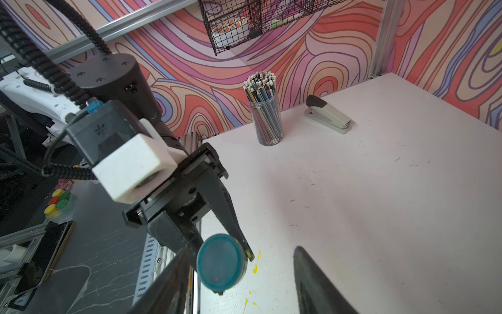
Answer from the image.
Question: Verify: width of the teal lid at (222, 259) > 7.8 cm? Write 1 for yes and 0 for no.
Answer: 0

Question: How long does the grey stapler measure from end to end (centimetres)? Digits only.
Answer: 14.5

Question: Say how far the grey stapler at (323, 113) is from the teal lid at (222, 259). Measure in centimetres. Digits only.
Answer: 50.9

